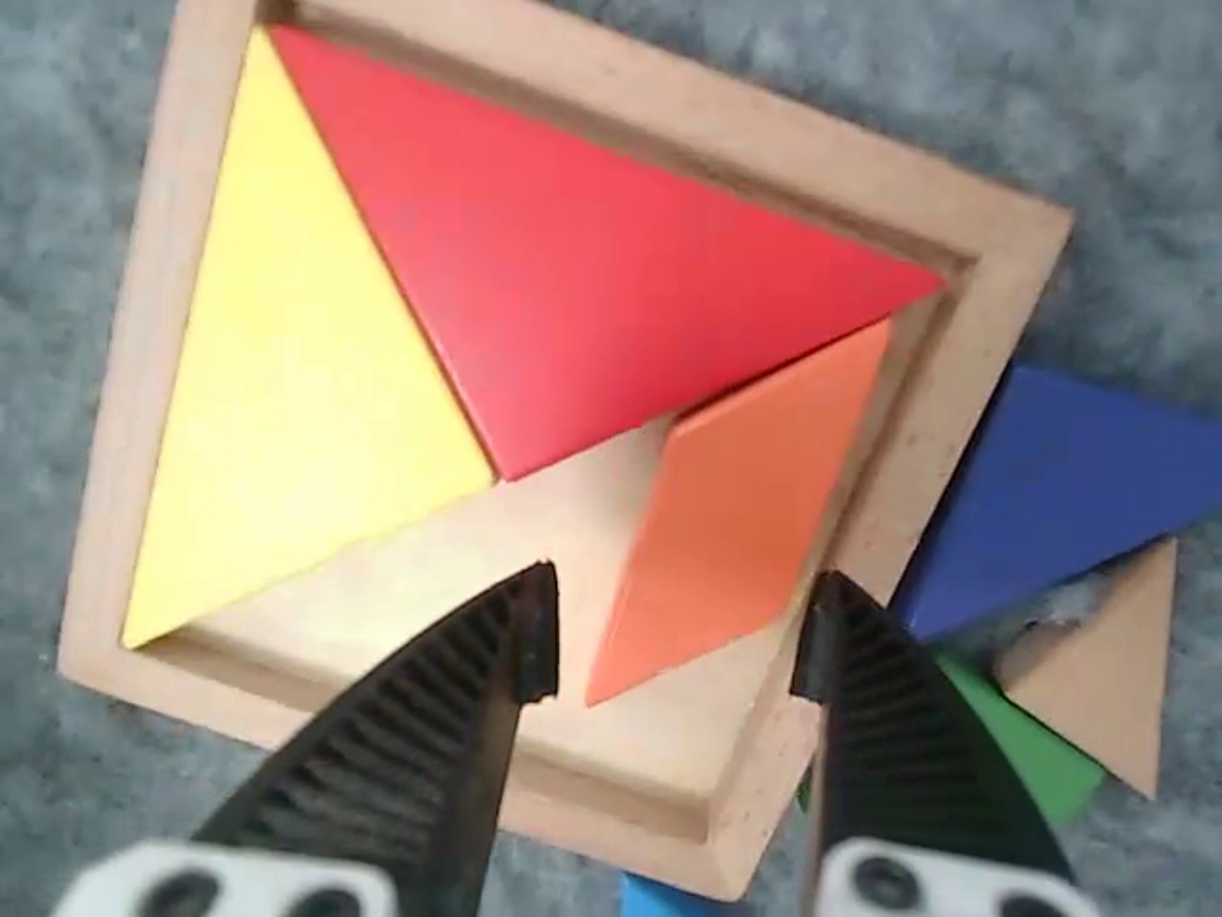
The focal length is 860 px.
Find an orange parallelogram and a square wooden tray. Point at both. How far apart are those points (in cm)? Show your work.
Orange parallelogram: at (736, 505), depth ≈ 12.7 cm
Square wooden tray: at (984, 237), depth ≈ 11.7 cm
Gap across the image ≈ 4.9 cm
Depth gap = 12.7 - 11.7 = 1.0 cm
Distance = √(gap across the image² + depth gap²) = √(4.9² + 1.0²) = 5.0 cm
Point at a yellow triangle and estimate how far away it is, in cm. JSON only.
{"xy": [289, 383], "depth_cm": 12.6}
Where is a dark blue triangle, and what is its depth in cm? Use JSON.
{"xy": [1070, 480], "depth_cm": 12.7}
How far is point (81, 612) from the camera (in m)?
0.138
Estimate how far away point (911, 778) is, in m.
0.087
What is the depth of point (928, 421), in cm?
12.4
